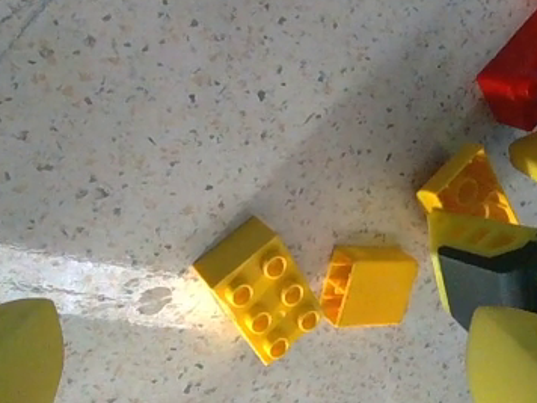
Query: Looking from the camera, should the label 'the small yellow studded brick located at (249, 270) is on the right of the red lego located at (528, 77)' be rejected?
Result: yes
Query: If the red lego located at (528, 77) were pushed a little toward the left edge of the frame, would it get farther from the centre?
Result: no
